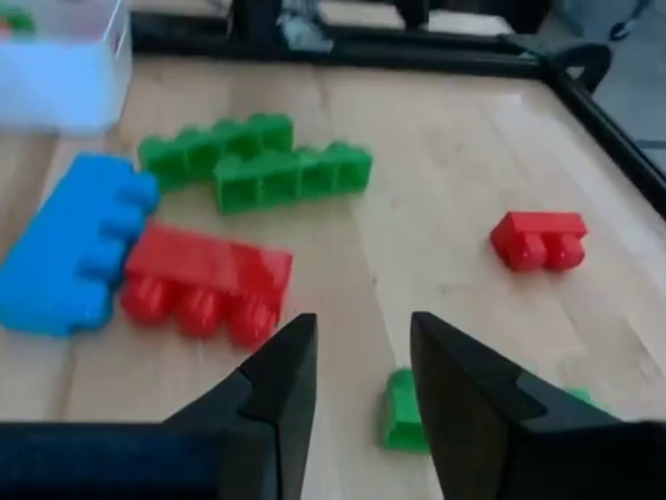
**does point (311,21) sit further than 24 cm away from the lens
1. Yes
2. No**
1

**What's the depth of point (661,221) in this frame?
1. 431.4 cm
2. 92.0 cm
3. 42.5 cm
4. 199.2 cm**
3

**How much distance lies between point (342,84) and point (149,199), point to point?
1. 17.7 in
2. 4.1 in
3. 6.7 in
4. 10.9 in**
4

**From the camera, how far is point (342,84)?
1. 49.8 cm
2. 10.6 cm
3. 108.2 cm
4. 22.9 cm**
1

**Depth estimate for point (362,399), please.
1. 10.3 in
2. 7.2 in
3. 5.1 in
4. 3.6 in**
1

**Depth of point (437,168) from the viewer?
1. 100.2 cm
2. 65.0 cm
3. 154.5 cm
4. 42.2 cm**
4

